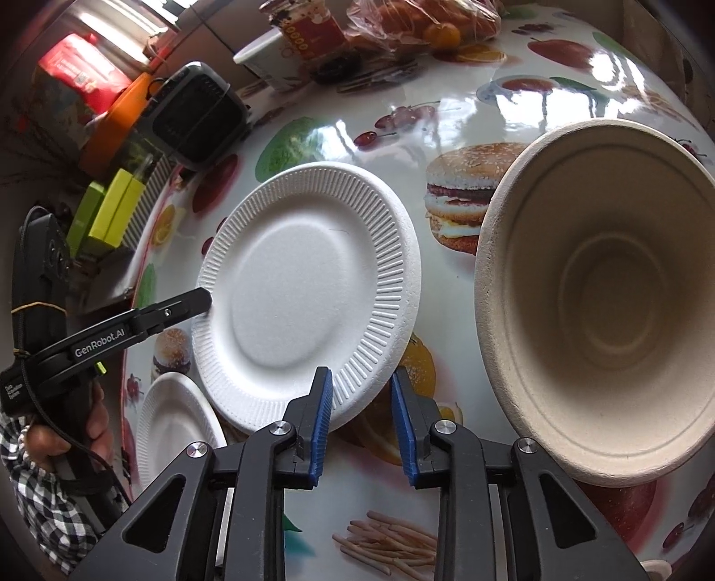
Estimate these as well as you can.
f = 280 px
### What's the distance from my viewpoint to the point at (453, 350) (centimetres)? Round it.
12 cm

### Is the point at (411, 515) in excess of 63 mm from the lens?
Yep

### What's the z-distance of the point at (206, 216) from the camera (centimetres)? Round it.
26 cm

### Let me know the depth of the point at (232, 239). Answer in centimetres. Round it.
19 cm

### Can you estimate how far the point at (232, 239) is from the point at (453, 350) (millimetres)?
170 mm

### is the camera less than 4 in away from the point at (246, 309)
Nope

